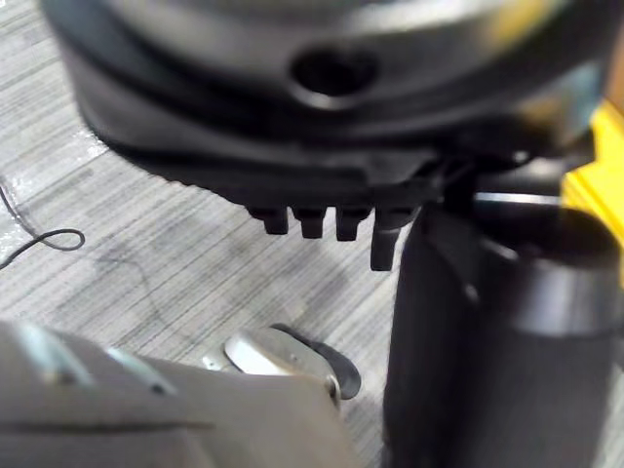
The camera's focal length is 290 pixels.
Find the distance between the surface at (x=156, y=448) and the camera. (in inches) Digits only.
3.4
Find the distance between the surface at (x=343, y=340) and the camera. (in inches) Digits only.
23.2
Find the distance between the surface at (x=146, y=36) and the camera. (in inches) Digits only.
1.6
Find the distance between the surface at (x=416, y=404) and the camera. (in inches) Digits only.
2.7
